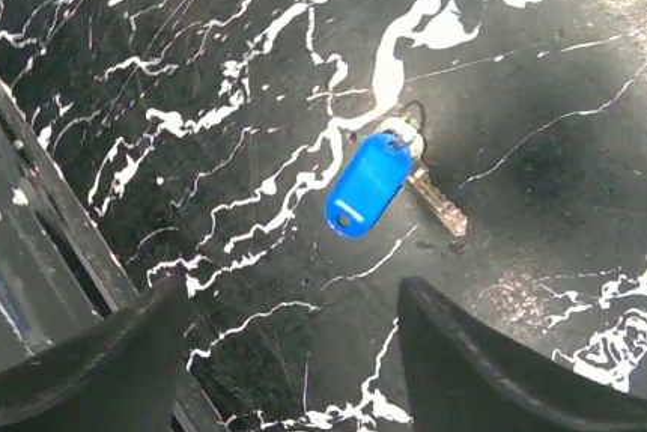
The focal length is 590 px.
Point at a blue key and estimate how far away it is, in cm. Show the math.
Position in the image: (378, 169)
Edges: (337, 232), (399, 138)
Size in the image = sqrt((399 - 337)^2 + (232 - 138)^2) = 113 px
Real size ≈ 4.8 cm
Depth = focal length * real size / size in the image = 590 * 4.8 / 113 = 25.1 cm
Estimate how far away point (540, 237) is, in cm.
21.8
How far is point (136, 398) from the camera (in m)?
0.101
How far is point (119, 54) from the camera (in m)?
0.281
